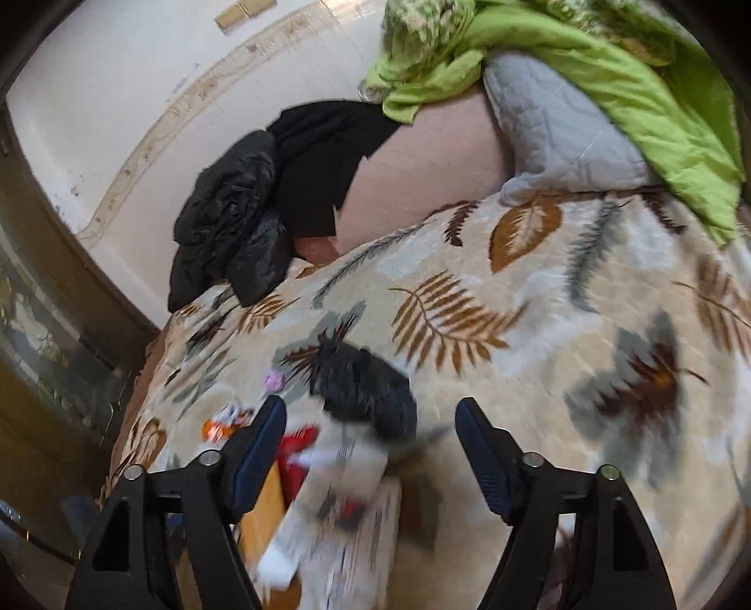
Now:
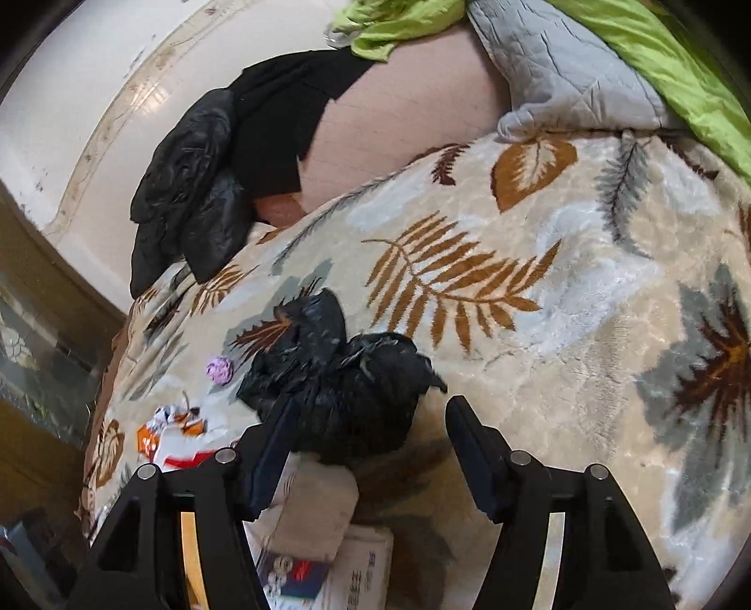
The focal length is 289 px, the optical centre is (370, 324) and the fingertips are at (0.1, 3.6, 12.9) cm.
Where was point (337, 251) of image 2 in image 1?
[370, 294]
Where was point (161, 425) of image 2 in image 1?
[225, 420]
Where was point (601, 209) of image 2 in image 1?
[567, 273]
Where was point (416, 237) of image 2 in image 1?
[429, 290]
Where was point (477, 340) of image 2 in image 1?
[465, 367]
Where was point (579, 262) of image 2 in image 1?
[540, 316]
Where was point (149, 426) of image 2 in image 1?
[215, 420]
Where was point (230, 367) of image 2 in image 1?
[282, 379]
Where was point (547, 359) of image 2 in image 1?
[509, 379]
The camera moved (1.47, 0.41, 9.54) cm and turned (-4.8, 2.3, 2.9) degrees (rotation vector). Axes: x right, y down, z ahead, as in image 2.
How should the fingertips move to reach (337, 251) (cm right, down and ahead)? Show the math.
Same point in image 1: (370, 294)
Lens distortion: small
Corrected for the turn = (370, 294) rotated by (4.8, -2.3, -2.9) degrees = (356, 270)
Disparity in x = 356 - 337 = 19 px
Pixels from centre = 356 - 370 = -14 px
Depth = (focal length * move right - pixels from centre * move ahead) / disparity = (289 * 1.47 - (-14) * 9.54) / 19 = (424.83 - (-133.56)) / 19 = 558.39 / 19 = 29.4 cm
Right of the camera ~ -3.4 cm
Down from the camera ~ -7.6 cm
Offset = (right, down, depth) - fingertips = (-3.4, -7.6, 29.4) - (0.1, 3.6, 12.9) = (-3.5, -11.2, 16.5) cm
Between the fingers? no
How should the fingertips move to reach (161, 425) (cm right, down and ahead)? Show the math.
Same point in image 1: (225, 420)
Lens distortion: too large to triangulate
Estimated depth ~ 19.3 cm
Right of the camera ~ -18.4 cm
Down from the camera ~ 8.9 cm
Offset = (right, down, depth) - fingertips = (-18.4, 8.9, 19.3) - (0.1, 3.6, 12.9) = (-18.5, 5.3, 6.4) cm
Between the fingers? no
